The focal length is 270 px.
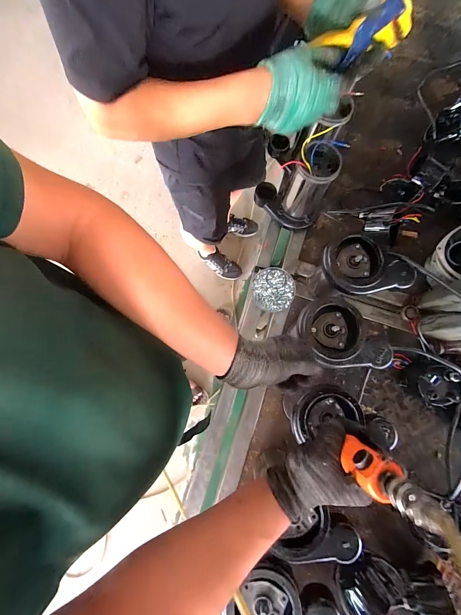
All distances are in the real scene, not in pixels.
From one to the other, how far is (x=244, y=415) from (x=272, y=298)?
282 millimetres

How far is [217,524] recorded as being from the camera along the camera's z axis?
12.69 inches

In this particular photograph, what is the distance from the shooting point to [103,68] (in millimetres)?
372

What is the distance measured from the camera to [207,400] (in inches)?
53.57

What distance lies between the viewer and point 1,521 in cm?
17.1

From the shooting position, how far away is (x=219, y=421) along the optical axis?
2.076 feet

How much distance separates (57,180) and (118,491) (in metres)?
0.322

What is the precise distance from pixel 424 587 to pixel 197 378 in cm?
105.9

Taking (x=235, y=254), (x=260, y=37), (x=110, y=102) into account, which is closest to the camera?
(x=110, y=102)

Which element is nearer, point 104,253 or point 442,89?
point 104,253

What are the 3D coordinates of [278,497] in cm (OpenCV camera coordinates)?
(5.6, 22.1, 32.1)

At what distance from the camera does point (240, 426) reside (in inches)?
24.67

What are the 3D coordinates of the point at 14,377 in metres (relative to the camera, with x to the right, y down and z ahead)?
(-0.148, 0.048, 0.188)

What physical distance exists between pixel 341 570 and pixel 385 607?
0.275 feet

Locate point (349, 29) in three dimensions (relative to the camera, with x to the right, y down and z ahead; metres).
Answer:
(0.192, -0.450, 0.444)

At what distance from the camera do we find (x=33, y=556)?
7.47 inches

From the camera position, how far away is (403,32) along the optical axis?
44.6cm

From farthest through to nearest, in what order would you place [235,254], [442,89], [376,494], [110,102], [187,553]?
[235,254] > [442,89] > [110,102] > [187,553] > [376,494]

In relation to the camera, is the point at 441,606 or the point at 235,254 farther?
the point at 235,254

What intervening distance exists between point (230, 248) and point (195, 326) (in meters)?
1.275

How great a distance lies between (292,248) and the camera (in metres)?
0.701

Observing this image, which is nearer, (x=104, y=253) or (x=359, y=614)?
(x=104, y=253)

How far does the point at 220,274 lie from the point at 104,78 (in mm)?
1106
